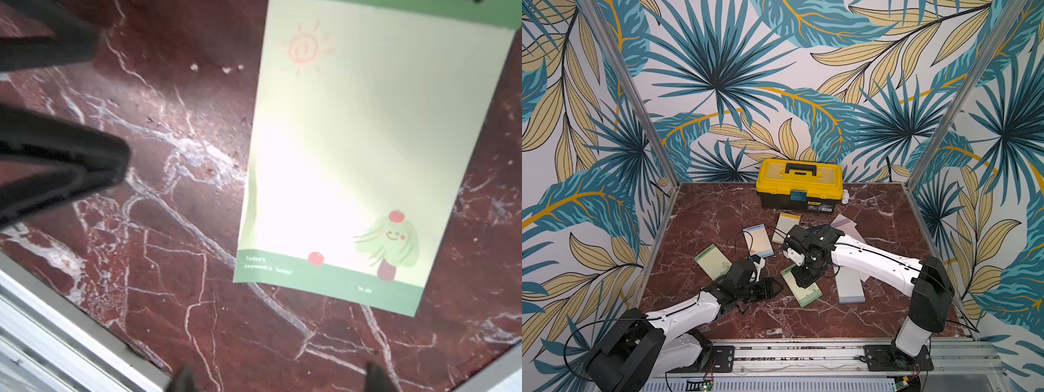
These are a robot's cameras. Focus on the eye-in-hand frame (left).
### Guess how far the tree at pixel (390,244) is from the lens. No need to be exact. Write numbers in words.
seven inches

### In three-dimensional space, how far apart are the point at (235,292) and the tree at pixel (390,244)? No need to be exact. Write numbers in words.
four inches

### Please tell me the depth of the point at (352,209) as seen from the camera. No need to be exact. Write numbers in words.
seven inches

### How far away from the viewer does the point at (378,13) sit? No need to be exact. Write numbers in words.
five inches

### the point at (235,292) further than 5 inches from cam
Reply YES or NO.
YES

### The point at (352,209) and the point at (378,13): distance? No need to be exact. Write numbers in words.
three inches

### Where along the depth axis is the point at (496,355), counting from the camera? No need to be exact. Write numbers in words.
eight inches

